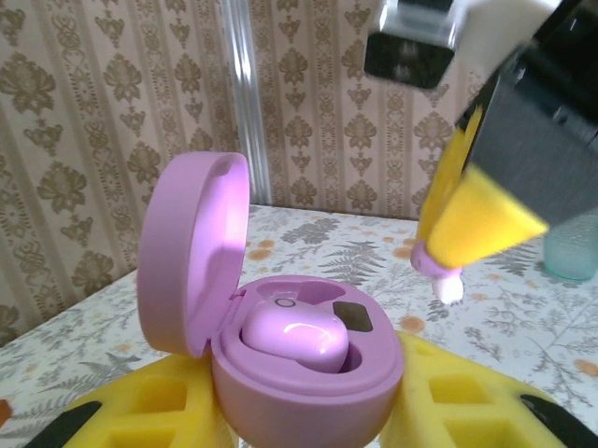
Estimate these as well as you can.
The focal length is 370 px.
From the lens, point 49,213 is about 492 mm away.
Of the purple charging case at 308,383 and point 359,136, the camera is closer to the purple charging case at 308,383.
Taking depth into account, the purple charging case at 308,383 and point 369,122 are 704 mm apart.
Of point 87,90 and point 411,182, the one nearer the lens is point 87,90.
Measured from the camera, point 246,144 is 839 mm away.
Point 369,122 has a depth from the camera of 718 mm.
